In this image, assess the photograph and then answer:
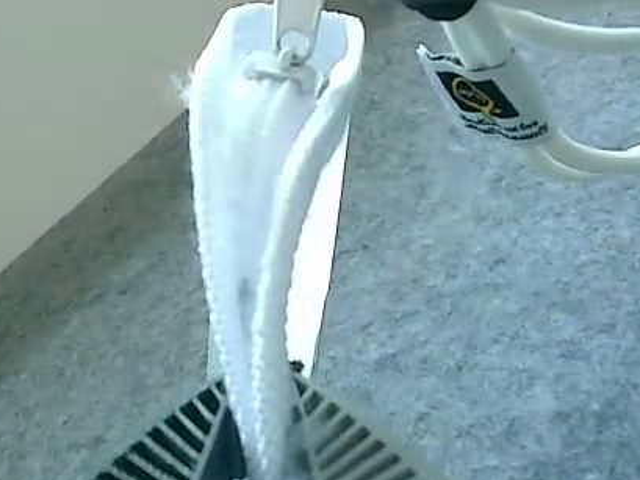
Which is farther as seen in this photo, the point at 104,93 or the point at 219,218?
the point at 104,93

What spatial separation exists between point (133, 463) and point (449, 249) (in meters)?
0.296

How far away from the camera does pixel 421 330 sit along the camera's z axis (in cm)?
35.1

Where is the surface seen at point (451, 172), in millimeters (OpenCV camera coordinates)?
(76, -39, 418)

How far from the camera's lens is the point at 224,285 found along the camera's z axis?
0.412 ft

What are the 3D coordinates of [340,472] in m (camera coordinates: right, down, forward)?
(0.003, 0.033, 0.100)

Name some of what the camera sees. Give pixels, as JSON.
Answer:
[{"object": "pouch", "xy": [263, 260]}]

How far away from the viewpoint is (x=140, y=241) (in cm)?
48.3

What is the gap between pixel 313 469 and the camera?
0.329 ft

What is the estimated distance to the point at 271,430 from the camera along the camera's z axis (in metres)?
0.113

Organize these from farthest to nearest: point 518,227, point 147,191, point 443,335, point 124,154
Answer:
point 124,154 > point 147,191 > point 518,227 > point 443,335

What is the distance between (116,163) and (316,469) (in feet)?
1.648

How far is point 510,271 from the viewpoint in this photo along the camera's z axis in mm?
355

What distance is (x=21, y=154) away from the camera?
509mm

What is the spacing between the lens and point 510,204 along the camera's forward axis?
1.261 ft

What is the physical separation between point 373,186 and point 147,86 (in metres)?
0.225

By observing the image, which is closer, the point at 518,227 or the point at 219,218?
the point at 219,218

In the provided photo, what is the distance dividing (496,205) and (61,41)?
1.069ft
